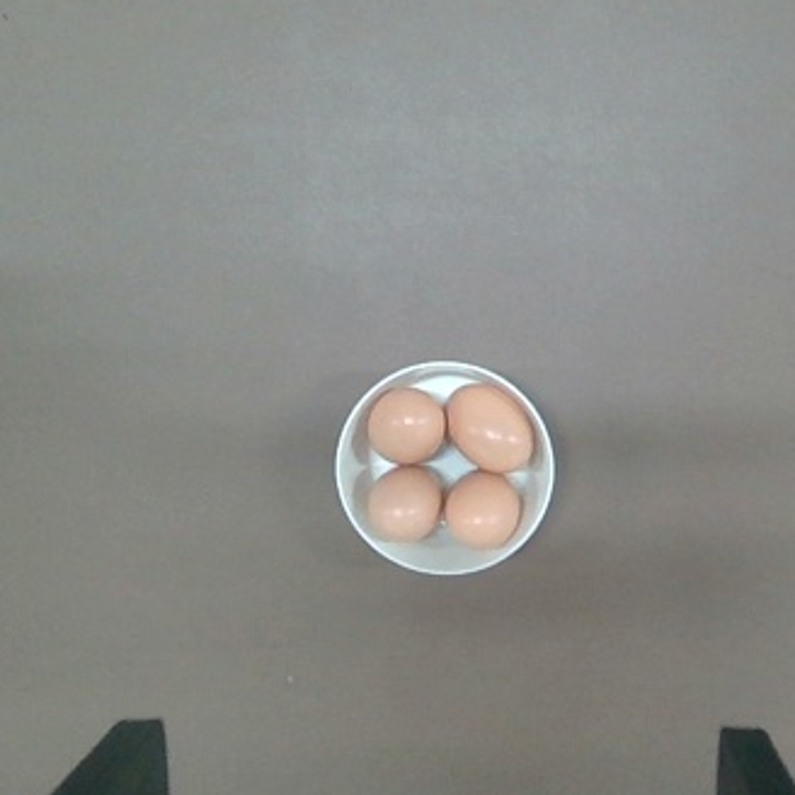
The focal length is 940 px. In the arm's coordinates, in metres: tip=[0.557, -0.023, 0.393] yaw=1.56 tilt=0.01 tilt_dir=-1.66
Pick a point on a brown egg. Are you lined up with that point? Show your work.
Brown egg: at (488, 422)
Where the gripper would land: (491, 444)
Error right in the picture ≈ -0.002 m
Error up in the picture ≈ 0.011 m
Picture right, in the arm's axes = (cos(yaw), sin(yaw)) = (cos(1.56), sin(1.56)) = (0.011, 1.000)
Picture up, in the arm's axes = (-sin(yaw), cos(yaw)) = (-1.000, 0.011)
Move = error right × picture right + error up × picture up = -0.002 × (0.011, 1.000) + 0.011 × (-1.000, 0.011) = (-0.011, -0.002) m
Target = tip + move = (0.557, -0.023) + (-0.011, -0.002) = (0.546, -0.025) m
Distance to move = √((-0.011)² + (-0.002)²) = 0.011 m
Lined up (within 0.02 m)? 0.011 < 0.02, so yes
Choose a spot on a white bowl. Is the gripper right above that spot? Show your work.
White bowl: at (439, 551)
Where the gripper would land: (491, 444)
Error right in the picture ≈ -0.029 m
Error up in the picture ≈ -0.060 m
Picture right, in the arm's axes = (cos(yaw), sin(yaw)) = (cos(1.56), sin(1.56)) = (0.011, 1.000)
Picture up, in the arm's axes = (-sin(yaw), cos(yaw)) = (-1.000, 0.011)
Move = error right × picture right + error up × picture up = -0.029 × (0.011, 1.000) + (-0.060) × (-1.000, 0.011) = (0.060, -0.030) m
Target = tip + move = (0.557, -0.023) + (0.060, -0.030) = (0.617, -0.053) m
Distance to move = √(0.060² + (-0.030)²) = 0.067 m
Lined up (within 0.02 m)? 0.067 ≥ 0.02, so no
